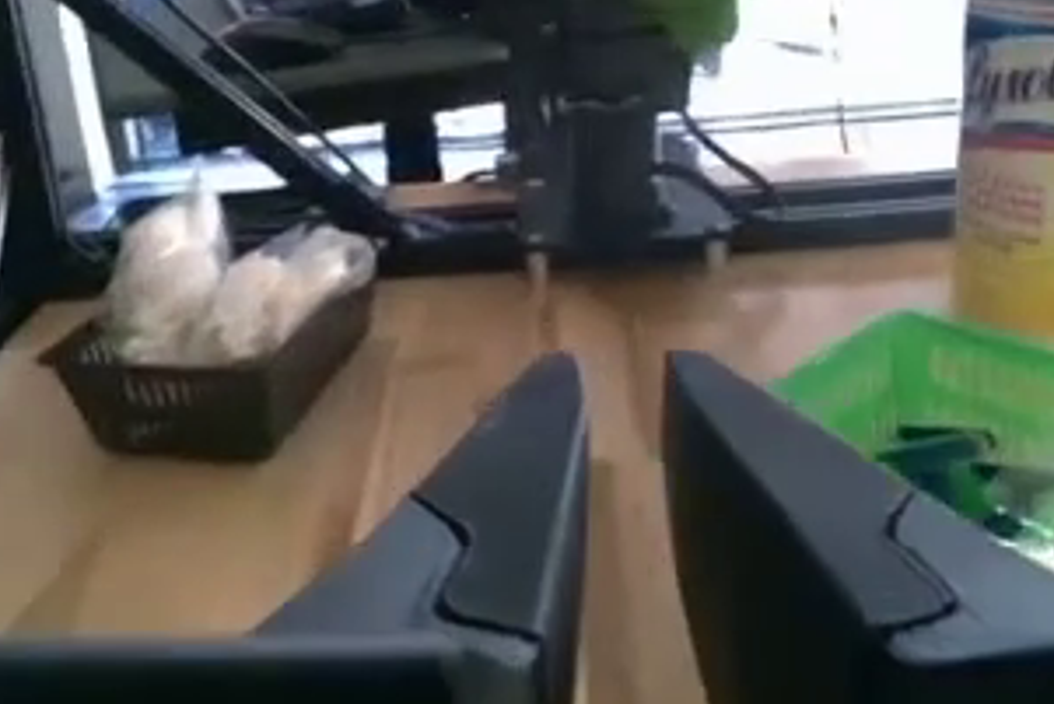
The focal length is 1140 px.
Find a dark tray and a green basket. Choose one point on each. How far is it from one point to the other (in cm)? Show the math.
Dark tray: pixel (194, 411), depth ≈ 50.2 cm
Green basket: pixel (922, 369), depth ≈ 47.0 cm
Offset across the image ≈ 31.2 cm
Depth offset = 50.2 - 47.0 = 3.2 cm
Distance = √(offset across the image² + depth offset²) = √(31.2² + 3.2²) = 31.4 cm
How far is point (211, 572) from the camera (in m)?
0.432
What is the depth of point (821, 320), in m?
0.605
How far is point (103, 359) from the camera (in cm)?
50.5
